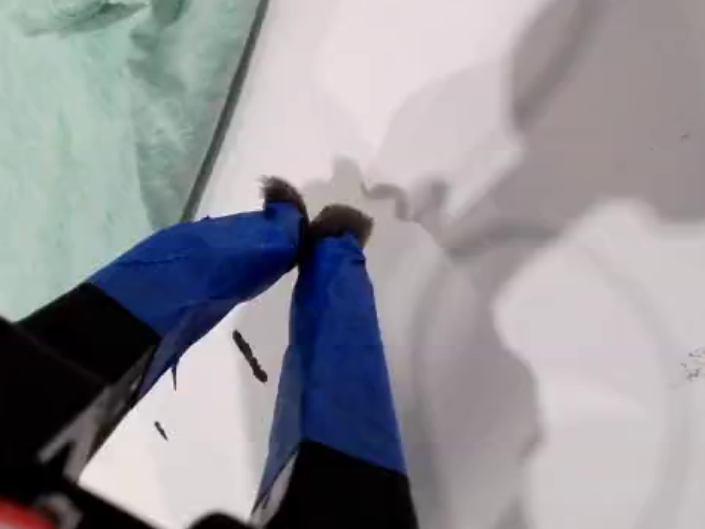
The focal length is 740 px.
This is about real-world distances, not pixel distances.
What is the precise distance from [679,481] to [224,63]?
164 mm

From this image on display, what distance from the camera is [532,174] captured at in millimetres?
192

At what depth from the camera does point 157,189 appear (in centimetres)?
22.2

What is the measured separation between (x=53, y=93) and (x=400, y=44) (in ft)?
0.417

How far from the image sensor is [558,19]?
188 millimetres

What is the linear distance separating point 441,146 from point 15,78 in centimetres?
16.1

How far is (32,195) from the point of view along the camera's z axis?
10.46 inches

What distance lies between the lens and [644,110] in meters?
0.180

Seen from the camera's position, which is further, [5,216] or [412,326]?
[5,216]

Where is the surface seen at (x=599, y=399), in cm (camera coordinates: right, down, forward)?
(6.1, 3.3, 18.7)

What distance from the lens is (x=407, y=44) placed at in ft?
0.671

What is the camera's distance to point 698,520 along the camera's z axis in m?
0.179

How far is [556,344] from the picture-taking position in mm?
191

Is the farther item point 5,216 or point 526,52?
point 5,216

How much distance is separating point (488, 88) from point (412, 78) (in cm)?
2.1

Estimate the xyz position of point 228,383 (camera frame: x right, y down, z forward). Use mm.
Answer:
(-40, 39, 237)

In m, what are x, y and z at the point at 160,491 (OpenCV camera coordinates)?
(-0.066, 0.079, 0.252)

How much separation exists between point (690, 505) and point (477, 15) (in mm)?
130

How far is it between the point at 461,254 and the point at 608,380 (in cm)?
4.8

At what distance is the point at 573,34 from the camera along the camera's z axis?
187mm

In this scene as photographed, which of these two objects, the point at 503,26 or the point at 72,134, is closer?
the point at 503,26
